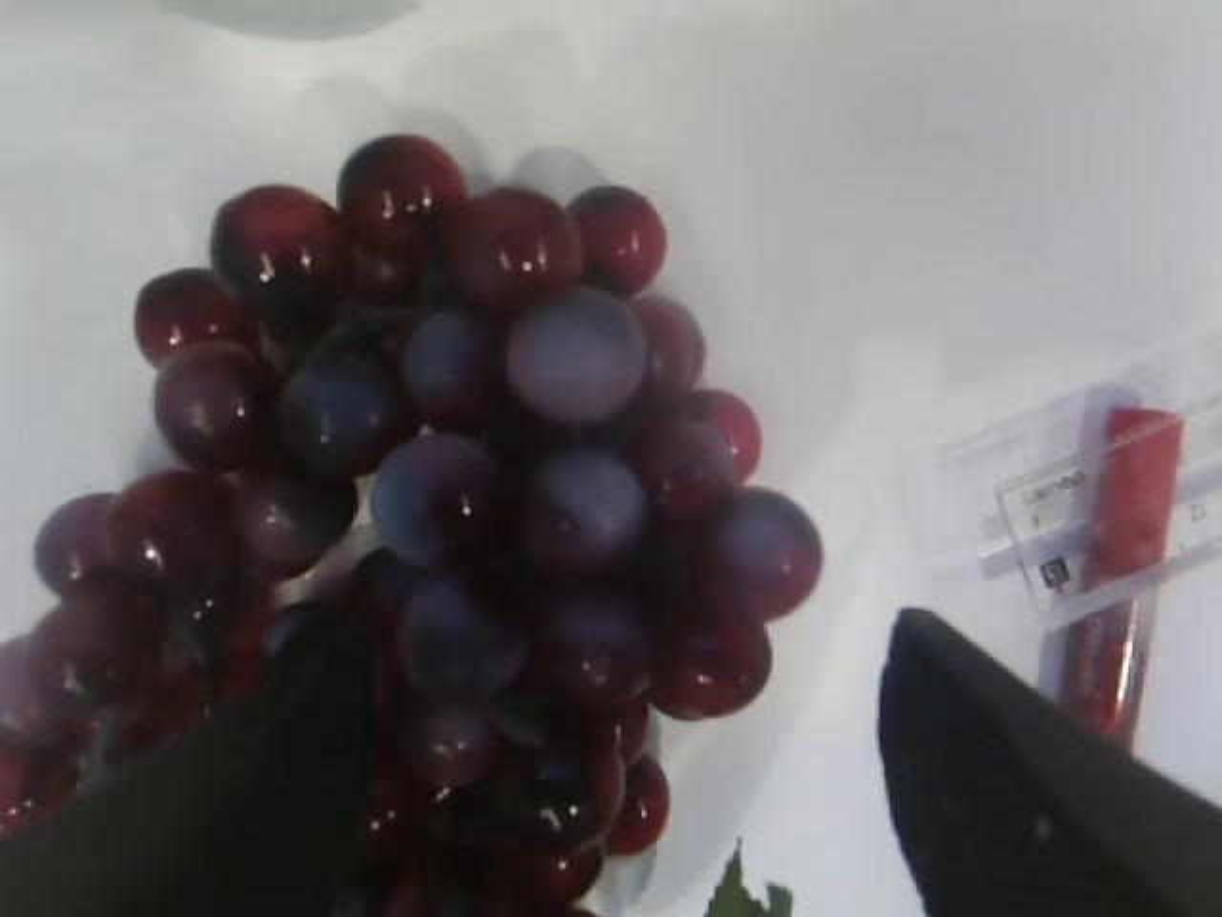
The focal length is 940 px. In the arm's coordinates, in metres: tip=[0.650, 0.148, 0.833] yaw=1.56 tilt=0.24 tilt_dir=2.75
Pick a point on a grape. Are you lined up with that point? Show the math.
Grape: pixel (575, 362)
Spot straight below the gripper: (623, 656)
Gap right in the picture ≈ -0.006 m
Gap up in the picture ≈ 0.039 m
Picture right, in the arm's axes = (cos(yaw), sin(yaw)) = (cos(1.56), sin(1.56)) = (0.011, 1.000)
Picture up, in the arm's axes = (-sin(yaw), cos(yaw)) = (-1.000, 0.011)
Move = gap right × picture right + gap up × picture up = -0.006 × (0.011, 1.000) + 0.039 × (-1.000, 0.011) = (-0.039, -0.006) m
Goal = tip + move = (0.650, 0.148) + (-0.039, -0.006) = (0.611, 0.142) m
Distance to move = √((-0.039)² + (-0.006)²) = 0.039 m
Lined up (within 0.02 m)? 0.039 ≥ 0.02, so no
